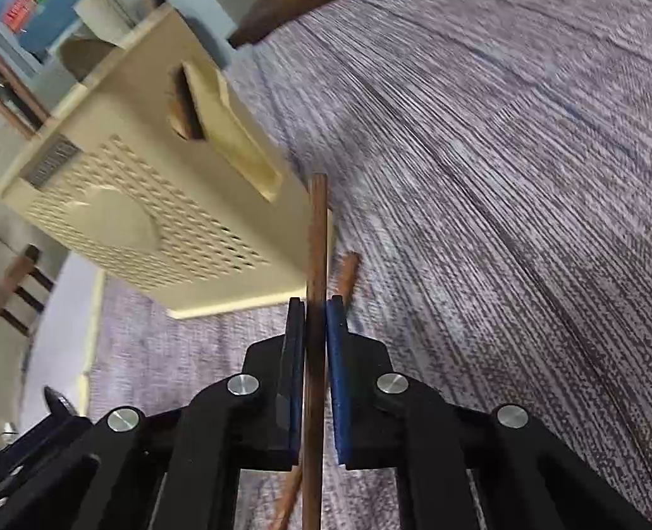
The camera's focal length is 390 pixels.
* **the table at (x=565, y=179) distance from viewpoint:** 16.3 centimetres
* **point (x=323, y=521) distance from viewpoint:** 14.2 centimetres
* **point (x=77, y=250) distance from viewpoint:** 20.1 centimetres
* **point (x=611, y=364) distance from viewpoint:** 11.5 centimetres
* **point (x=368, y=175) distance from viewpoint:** 24.1 centimetres
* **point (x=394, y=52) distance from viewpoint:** 30.7 centimetres
